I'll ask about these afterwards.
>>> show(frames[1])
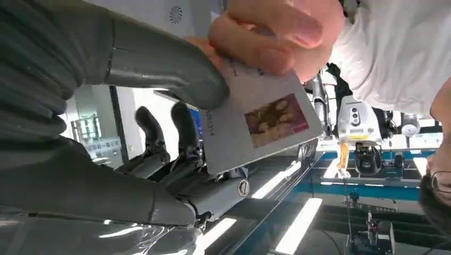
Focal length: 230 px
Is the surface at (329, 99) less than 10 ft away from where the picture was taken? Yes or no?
Yes
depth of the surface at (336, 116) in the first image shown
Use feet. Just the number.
5.7
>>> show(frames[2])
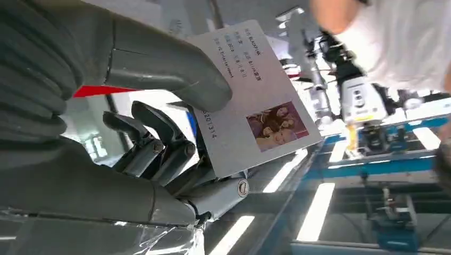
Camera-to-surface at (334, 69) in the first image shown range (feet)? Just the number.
5.7
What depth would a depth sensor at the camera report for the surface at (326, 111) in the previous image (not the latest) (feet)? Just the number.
6.3
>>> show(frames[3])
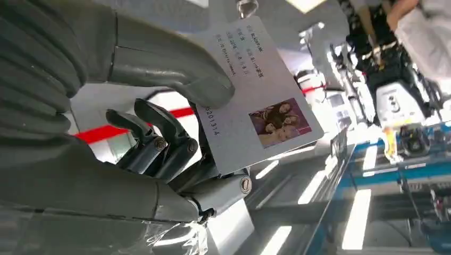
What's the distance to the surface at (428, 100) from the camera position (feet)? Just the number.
5.7
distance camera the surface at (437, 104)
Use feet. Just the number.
5.6
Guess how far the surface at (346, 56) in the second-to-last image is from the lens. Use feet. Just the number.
5.7
